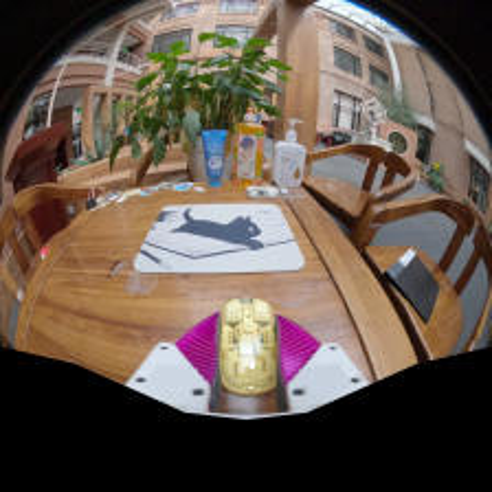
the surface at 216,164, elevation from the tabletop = 6.3 cm
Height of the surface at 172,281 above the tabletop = 0.0 cm
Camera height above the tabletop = 19.0 cm
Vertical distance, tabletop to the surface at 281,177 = 2.9 cm
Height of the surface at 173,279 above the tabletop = 0.0 cm
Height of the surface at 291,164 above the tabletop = 7.1 cm
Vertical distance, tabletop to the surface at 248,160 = 7.6 cm
